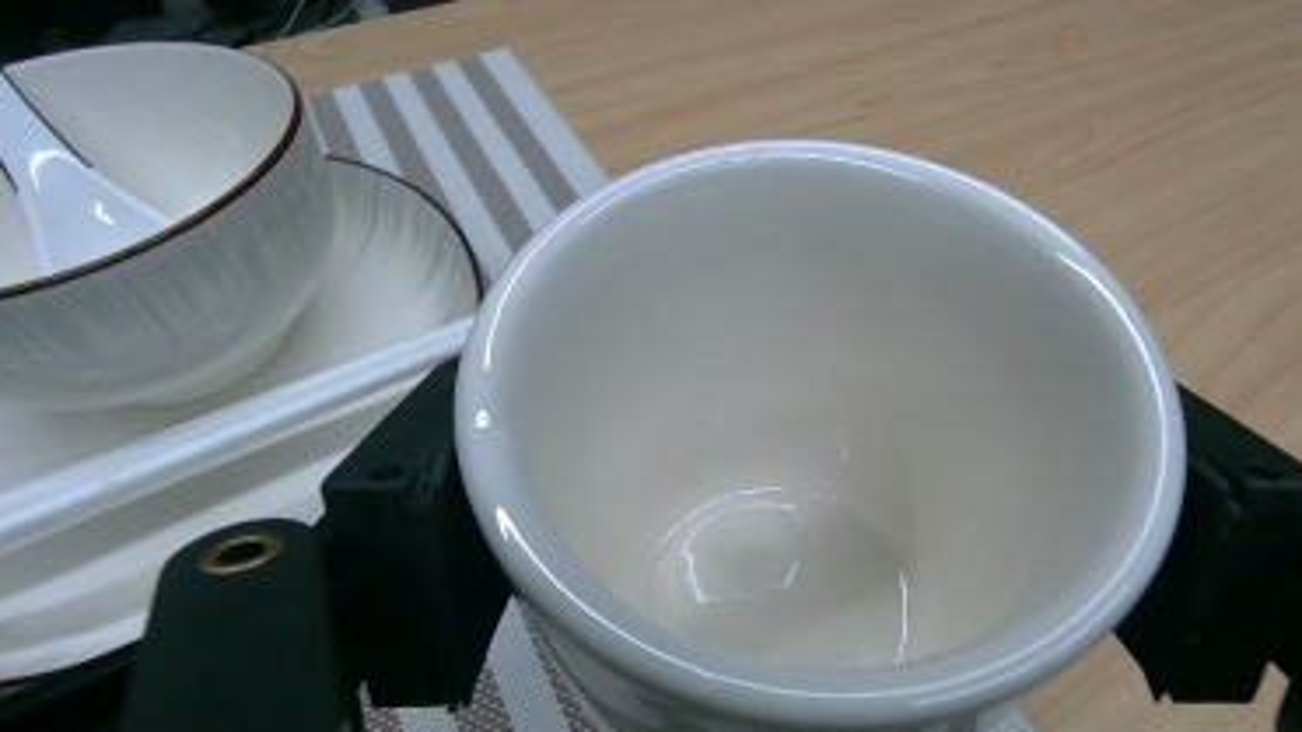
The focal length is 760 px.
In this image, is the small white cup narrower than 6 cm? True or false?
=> false
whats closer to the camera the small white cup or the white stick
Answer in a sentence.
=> The small white cup is nearer the lens.
